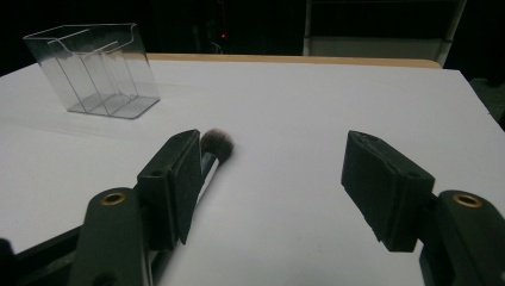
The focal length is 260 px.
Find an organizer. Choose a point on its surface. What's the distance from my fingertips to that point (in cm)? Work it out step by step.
Where the fingertips would meet: pixel (272, 157), depth ≈ 11.2 cm
Organizer: pixel (89, 56), depth ≈ 28.2 cm
Forward = object depth − fingertip depth = 28.2 − 11.2 = 17.0 cm
Right of the fingertips ≈ -18.7 cm
Down from the fingertips ≈ -10.1 cm
Straight-line distance = √(forward² + right² + down²) = √(17.0² + (-18.7)² + (-10.1)²) = 27.2 cm
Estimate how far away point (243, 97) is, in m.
0.350
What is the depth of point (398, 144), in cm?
24.0
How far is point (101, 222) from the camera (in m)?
0.059
